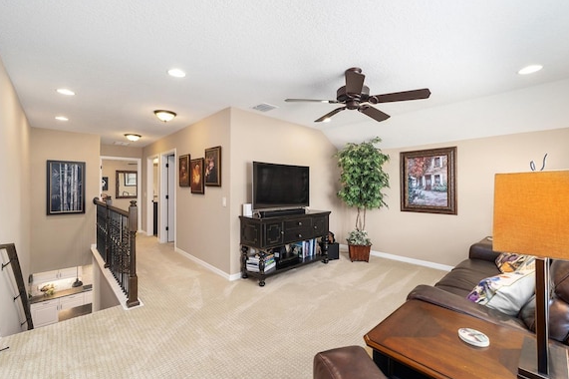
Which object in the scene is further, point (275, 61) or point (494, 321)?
point (275, 61)

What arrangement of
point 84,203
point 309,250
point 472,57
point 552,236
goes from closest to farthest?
point 552,236 → point 472,57 → point 309,250 → point 84,203

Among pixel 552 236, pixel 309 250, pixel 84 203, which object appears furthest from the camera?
pixel 84 203

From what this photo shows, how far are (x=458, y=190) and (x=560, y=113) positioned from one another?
1.47m

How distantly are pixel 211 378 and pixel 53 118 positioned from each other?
4776 mm

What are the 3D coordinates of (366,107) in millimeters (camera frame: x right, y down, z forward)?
(845, -848, 2643)

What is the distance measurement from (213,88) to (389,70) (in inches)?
74.7

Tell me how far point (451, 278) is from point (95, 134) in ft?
21.5

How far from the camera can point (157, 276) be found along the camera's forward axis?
12.4ft

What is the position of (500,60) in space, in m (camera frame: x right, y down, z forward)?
(1.94, -1.16, 2.27)

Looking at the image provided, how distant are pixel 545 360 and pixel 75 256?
268 inches

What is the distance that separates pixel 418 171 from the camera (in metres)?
4.43

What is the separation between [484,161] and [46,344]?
544 centimetres

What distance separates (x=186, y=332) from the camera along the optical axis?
2364mm

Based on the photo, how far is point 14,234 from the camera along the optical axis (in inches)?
124

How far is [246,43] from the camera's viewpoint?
2.07m

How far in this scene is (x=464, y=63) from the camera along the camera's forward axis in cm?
235

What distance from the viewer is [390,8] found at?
5.42 ft

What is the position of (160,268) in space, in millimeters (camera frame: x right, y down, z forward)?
(-1951, 1252, 4154)

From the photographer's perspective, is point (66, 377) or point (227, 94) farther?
point (227, 94)

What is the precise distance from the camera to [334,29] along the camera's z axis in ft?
6.15

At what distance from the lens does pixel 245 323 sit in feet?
8.24

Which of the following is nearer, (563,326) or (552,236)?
(552,236)
